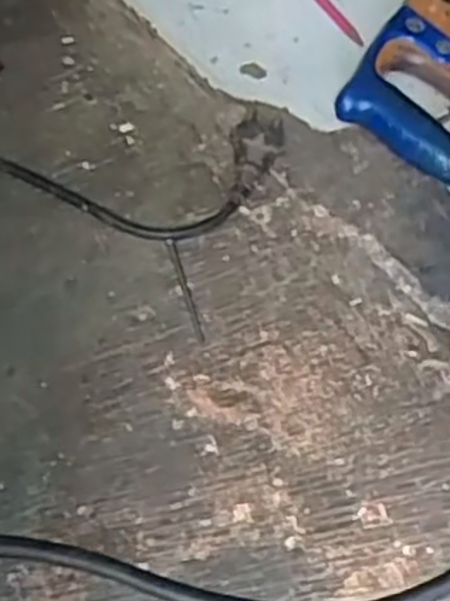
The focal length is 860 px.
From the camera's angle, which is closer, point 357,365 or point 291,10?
point 357,365

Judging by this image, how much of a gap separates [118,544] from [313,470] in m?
0.116

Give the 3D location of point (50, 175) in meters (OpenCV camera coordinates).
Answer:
(-0.115, -0.082, 0.564)

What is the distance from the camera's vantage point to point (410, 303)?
0.542 meters

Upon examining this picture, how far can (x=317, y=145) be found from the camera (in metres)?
0.585

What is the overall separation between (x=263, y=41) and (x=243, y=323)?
0.724 feet

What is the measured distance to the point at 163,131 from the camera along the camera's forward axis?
0.589 m

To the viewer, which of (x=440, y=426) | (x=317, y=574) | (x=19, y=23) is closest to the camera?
(x=317, y=574)

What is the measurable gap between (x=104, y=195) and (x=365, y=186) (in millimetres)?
172

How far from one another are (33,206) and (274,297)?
164 mm

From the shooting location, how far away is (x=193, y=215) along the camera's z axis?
0.557 m

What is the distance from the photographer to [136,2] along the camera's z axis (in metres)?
0.630

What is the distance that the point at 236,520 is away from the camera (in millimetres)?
470

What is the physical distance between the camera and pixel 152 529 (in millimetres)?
464

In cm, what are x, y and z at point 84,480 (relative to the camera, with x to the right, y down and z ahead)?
(-7.8, 10.0, 47.3)

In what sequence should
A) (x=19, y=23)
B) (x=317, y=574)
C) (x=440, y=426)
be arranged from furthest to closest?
(x=19, y=23), (x=440, y=426), (x=317, y=574)

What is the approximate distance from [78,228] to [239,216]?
10.4 centimetres

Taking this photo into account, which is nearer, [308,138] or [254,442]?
[254,442]

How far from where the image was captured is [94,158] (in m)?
0.573

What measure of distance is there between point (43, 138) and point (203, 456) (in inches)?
9.60

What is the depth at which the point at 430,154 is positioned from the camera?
1.827 feet

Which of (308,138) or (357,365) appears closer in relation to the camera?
(357,365)

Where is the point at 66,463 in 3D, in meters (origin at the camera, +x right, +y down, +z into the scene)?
(-0.088, 0.091, 0.476)
